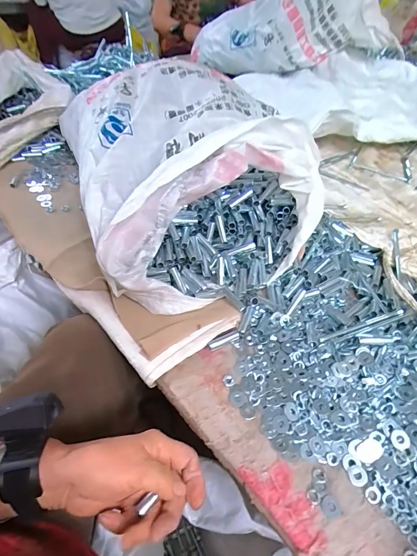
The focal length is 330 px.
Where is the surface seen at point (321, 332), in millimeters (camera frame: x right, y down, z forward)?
(157, 76, 459)

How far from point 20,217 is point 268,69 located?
822 mm

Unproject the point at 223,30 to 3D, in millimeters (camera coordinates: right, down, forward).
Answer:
(45, -767, 1027)

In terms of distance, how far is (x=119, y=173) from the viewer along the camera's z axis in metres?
0.475

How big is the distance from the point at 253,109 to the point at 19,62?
566 millimetres

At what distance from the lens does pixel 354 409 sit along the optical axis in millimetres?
371

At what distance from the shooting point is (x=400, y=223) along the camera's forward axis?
0.671 meters

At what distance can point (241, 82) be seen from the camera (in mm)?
984

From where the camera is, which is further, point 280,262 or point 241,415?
point 280,262

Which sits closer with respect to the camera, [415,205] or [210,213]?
[210,213]

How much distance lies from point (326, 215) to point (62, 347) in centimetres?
50.4

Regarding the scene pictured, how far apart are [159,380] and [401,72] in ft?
4.065

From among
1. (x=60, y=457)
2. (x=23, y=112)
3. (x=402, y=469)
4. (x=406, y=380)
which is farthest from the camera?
(x=23, y=112)

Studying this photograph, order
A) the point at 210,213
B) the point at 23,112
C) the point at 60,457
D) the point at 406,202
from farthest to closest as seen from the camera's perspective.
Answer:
the point at 406,202 → the point at 23,112 → the point at 210,213 → the point at 60,457

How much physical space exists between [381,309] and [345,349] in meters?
0.120

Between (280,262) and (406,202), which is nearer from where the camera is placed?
(280,262)

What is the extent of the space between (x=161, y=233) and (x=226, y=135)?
0.162m

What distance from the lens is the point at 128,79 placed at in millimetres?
592

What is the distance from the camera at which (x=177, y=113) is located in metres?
0.551

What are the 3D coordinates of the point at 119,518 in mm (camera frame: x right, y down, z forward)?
(-83, 223, 307)

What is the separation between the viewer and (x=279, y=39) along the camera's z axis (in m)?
0.916

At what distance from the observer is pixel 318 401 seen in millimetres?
381

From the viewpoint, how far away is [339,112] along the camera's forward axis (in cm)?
75.2
